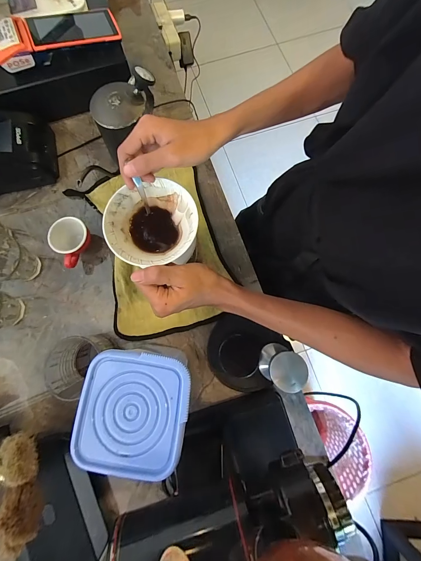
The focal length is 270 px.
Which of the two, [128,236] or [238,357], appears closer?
[128,236]

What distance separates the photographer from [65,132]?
0.518 meters

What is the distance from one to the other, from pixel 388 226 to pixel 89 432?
339 mm

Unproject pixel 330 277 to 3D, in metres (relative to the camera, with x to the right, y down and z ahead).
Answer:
(0.153, -0.008, 0.356)

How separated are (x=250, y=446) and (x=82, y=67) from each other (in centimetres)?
71.2

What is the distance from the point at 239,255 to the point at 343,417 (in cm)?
86.3

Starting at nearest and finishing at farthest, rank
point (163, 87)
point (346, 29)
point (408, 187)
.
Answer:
point (408, 187) < point (346, 29) < point (163, 87)

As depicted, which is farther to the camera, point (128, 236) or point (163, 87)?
point (163, 87)

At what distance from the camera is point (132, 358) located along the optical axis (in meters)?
0.294

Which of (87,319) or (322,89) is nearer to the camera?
(322,89)

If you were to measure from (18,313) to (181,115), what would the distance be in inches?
19.70

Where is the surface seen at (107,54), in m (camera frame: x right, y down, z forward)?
(-0.190, -0.417, 0.432)

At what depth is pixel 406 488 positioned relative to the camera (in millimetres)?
1407

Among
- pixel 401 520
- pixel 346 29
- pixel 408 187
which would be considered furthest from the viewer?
pixel 401 520

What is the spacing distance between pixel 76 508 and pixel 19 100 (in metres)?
0.671

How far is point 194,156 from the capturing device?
28.8 cm

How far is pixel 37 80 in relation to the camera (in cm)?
42.7

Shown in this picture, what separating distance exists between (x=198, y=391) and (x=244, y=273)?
0.691ft

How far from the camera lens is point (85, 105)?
0.508m

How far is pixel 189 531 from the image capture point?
28.5 cm

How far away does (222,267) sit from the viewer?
19.72 inches

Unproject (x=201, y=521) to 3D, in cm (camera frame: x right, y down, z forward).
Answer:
(-0.9, 21.8, 29.0)

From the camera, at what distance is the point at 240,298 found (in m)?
0.351
